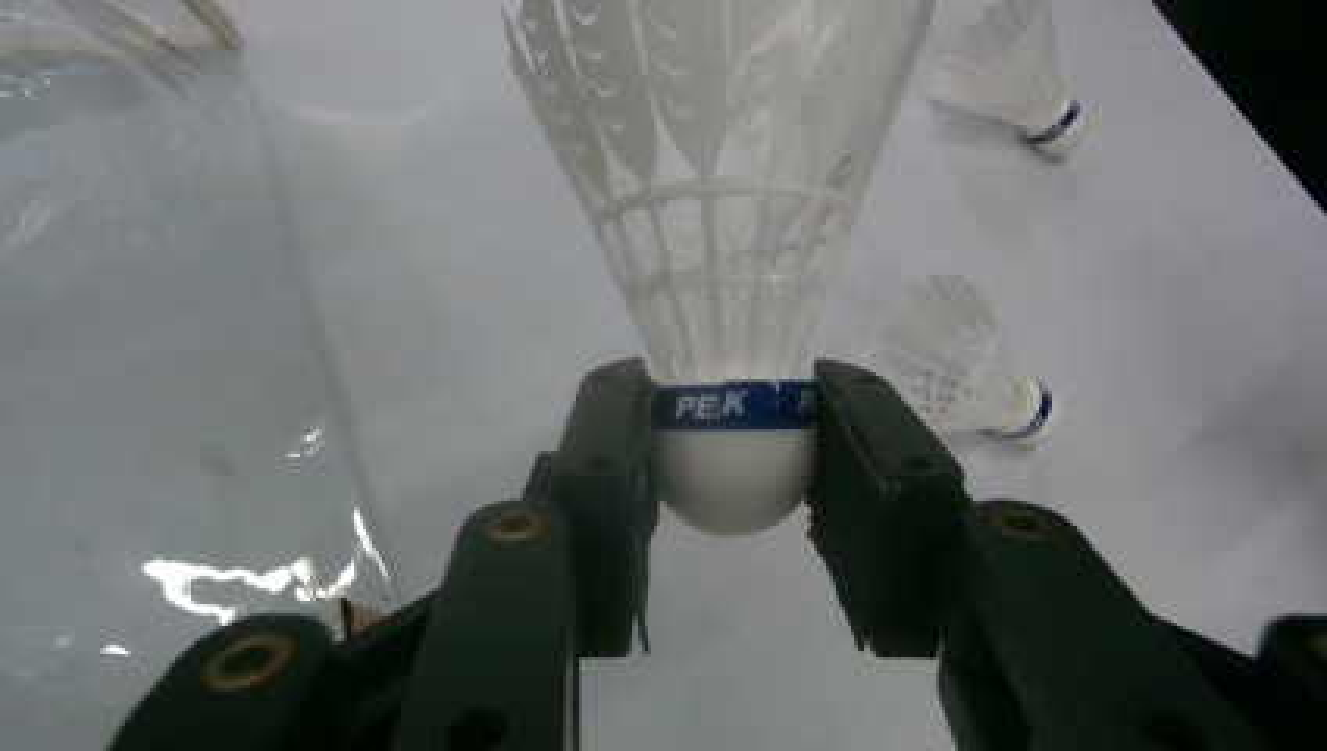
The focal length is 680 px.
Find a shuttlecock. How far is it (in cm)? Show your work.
Position in the image: (943, 355)
Edge pixels: (905, 308), (1031, 443)
Size in the image = √((1031 - 905)² + (443 - 308)²) = 185 px
True size ≈ 7.3 cm
Distance from the camera = focal length · true size / size in the image = 680 · 7.3 / 185 = 26.8 cm
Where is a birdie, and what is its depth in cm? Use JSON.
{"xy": [715, 101], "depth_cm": 7.8}
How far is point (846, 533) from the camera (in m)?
0.08
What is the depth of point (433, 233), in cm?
24.7
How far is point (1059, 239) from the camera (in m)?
0.34
